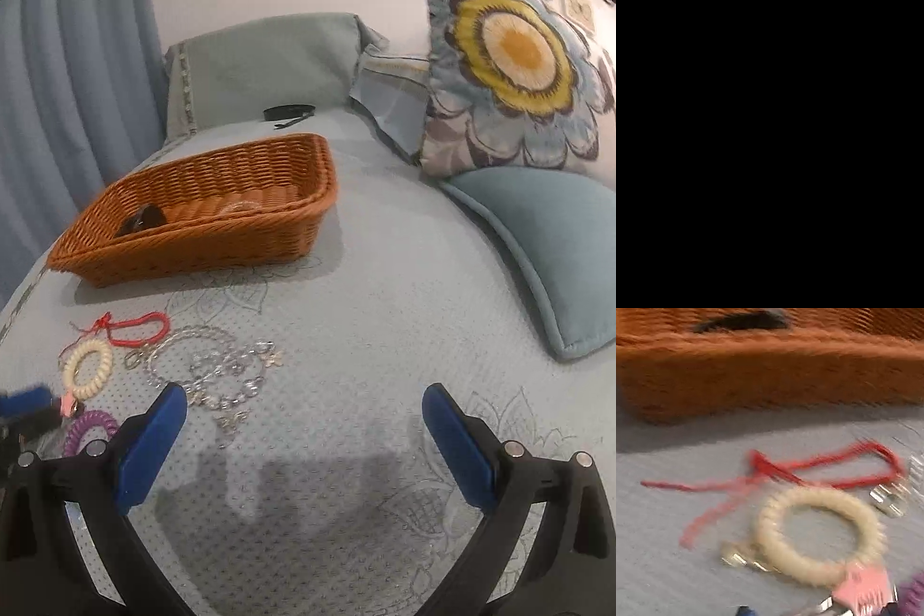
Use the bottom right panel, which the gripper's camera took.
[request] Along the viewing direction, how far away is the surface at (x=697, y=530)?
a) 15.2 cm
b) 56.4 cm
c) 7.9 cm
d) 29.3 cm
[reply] a) 15.2 cm
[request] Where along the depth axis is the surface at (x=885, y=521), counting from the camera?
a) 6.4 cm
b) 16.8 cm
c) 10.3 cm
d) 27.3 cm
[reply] b) 16.8 cm
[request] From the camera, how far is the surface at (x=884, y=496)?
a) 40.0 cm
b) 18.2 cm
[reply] b) 18.2 cm
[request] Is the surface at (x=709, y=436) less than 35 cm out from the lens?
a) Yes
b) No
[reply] a) Yes
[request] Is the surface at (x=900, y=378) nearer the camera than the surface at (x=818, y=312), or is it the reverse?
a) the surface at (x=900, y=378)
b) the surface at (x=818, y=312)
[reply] a) the surface at (x=900, y=378)
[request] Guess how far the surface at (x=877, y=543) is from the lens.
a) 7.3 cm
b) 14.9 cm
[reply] b) 14.9 cm
